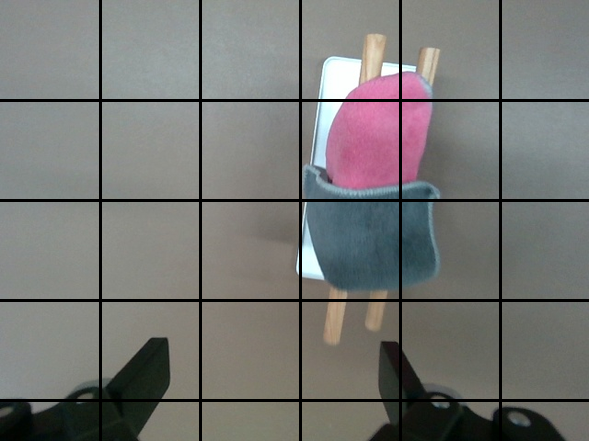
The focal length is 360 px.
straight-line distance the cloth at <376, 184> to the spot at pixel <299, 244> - 17.4 centimeters.
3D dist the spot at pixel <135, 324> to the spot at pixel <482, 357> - 45.1 centimeters.
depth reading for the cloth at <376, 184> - 26.3 centimeters.
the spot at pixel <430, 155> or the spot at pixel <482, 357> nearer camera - The spot at pixel <430, 155>.
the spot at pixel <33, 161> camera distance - 40.9 centimeters.
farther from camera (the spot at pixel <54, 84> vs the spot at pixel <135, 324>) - The spot at pixel <135, 324>.
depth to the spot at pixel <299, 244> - 41.9 centimeters.
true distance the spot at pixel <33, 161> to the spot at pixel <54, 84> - 9.3 centimeters.
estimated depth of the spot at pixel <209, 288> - 44.5 centimeters.
